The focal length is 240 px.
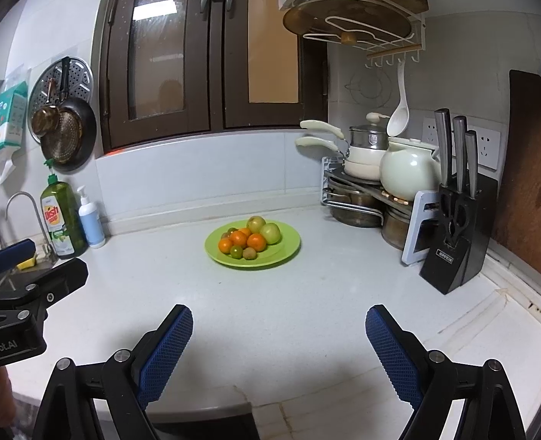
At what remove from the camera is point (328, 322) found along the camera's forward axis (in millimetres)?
332

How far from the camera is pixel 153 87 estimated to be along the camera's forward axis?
0.599 meters

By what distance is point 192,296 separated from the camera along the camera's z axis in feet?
1.301

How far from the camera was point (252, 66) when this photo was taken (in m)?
0.649

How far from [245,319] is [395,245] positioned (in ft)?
1.329

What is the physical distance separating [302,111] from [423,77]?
0.418 metres

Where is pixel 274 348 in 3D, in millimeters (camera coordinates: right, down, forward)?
(5, 177, 292)

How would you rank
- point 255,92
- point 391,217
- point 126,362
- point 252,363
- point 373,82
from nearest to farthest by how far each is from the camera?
point 126,362
point 252,363
point 391,217
point 373,82
point 255,92

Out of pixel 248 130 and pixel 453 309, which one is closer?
pixel 453 309

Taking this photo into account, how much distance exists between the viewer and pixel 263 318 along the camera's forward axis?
1.135 feet

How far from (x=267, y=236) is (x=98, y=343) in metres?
0.415

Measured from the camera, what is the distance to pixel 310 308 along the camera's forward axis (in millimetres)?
363

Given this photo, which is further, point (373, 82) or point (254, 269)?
point (373, 82)

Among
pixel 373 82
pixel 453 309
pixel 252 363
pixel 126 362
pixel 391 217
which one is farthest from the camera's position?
pixel 373 82

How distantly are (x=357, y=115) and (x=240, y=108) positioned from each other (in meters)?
0.378

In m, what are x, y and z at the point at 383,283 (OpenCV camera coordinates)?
(0.219, 0.119, 0.408)

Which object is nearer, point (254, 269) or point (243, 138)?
point (254, 269)

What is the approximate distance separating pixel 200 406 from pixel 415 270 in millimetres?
476

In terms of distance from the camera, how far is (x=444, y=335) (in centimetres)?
26.8

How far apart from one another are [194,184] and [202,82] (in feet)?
1.071

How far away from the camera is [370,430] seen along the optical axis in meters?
0.164

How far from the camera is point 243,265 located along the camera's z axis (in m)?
0.452

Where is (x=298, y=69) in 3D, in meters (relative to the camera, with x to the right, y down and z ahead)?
(0.091, -0.523, 0.694)
